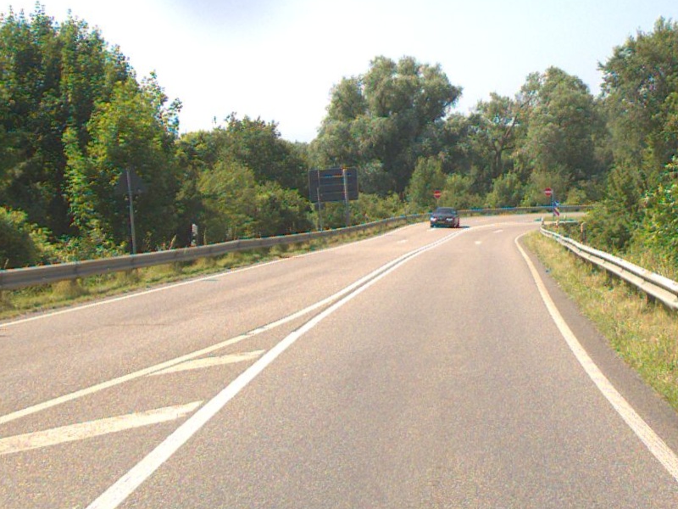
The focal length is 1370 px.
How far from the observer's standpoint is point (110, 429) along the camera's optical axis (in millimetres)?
10055

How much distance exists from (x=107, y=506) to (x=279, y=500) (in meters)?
0.92

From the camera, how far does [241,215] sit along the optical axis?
2750 inches

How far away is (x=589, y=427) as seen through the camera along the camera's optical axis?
10.2m

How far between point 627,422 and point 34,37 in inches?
1866

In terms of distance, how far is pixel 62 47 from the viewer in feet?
180

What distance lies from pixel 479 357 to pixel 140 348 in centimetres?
414

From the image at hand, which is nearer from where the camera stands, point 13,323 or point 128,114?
point 13,323

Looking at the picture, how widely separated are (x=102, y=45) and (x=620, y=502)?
5048 centimetres

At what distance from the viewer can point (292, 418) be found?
10590mm

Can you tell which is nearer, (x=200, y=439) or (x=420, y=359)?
(x=200, y=439)

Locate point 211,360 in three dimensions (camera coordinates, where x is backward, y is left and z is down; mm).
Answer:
(-14834, 1350, 1083)

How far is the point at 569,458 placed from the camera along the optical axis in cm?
888

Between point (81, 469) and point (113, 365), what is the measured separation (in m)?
6.09

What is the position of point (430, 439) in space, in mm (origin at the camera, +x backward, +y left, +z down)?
(-9601, -643, 1234)

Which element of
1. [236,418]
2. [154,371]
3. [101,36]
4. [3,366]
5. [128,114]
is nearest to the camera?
[236,418]

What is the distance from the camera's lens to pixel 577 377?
13.2 meters

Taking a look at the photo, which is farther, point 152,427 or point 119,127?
point 119,127

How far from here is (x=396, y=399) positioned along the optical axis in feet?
37.9

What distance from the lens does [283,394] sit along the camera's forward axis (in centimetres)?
1208

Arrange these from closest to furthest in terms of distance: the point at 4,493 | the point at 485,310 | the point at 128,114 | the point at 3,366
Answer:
the point at 4,493 < the point at 3,366 < the point at 485,310 < the point at 128,114

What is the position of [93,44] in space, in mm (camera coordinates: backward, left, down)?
(-55806, 9809, -8026)

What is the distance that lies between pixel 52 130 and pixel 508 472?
45.0 meters
